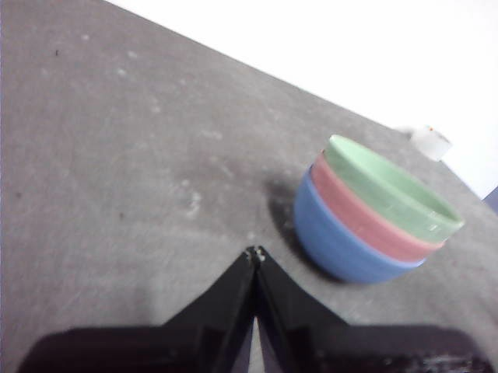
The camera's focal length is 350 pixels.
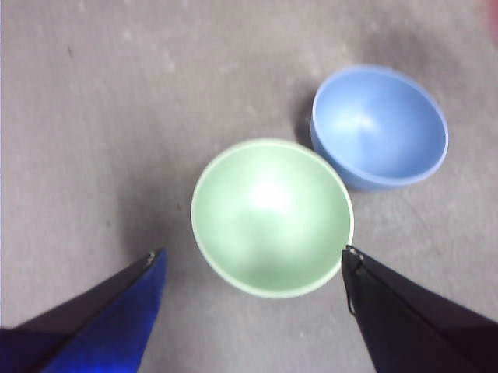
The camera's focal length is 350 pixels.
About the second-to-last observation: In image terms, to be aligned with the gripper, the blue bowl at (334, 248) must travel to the left.
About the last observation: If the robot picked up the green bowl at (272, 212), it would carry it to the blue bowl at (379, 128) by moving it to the right in the frame.
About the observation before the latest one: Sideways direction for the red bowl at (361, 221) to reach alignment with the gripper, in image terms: left.
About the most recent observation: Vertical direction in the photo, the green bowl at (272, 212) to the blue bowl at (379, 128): up.
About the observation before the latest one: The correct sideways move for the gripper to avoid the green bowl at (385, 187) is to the left.
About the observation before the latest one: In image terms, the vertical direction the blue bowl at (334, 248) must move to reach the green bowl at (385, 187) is up.
